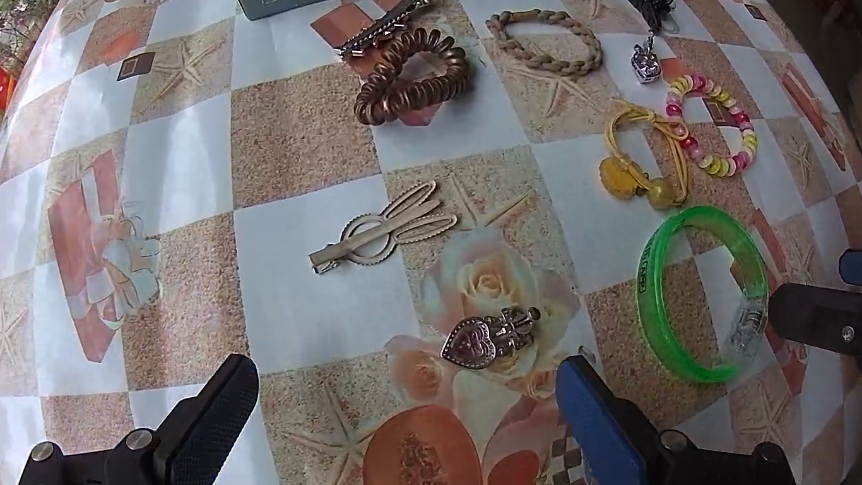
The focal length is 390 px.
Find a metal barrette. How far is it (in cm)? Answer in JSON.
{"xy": [480, 340], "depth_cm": 12.9}
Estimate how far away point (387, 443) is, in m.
0.124
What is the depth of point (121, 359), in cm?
12.9
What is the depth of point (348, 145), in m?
0.157
